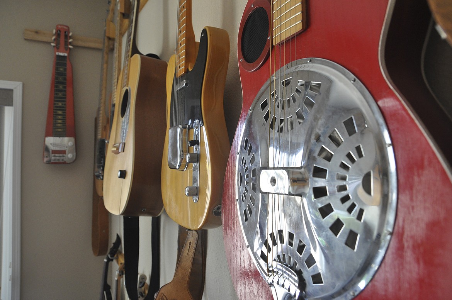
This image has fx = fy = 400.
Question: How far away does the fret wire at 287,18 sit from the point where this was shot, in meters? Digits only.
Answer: 0.496

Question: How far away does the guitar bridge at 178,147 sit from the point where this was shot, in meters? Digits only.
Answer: 0.701

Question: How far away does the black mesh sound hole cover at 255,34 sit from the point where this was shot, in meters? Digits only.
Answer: 0.571

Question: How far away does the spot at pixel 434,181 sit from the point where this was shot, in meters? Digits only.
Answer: 0.351

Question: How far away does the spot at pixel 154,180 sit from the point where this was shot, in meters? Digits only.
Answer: 0.914

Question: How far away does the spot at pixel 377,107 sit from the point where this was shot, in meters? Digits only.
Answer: 0.391

